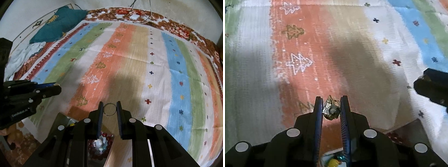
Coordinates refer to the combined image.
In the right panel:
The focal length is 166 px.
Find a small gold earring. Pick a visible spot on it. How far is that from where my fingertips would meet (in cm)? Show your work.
Where the fingertips would meet: pixel (330, 105), depth: about 13.1 cm
Small gold earring: pixel (330, 112), depth: about 11.9 cm
Forward = object depth - fingertip depth = 11.9 - 13.1 = -1.2 cm
Right of the fingertips: about 0.0 cm
Down from the fingertips: about 0.2 cm
Total distance = sqrt(forward^2 + right^2 + down^2) = sqrt((-1.2)^2 + 0.0^2 + 0.2^2) = 1.2 cm
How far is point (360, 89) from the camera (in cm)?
27.0
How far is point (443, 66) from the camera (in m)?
0.354
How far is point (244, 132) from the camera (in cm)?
18.8
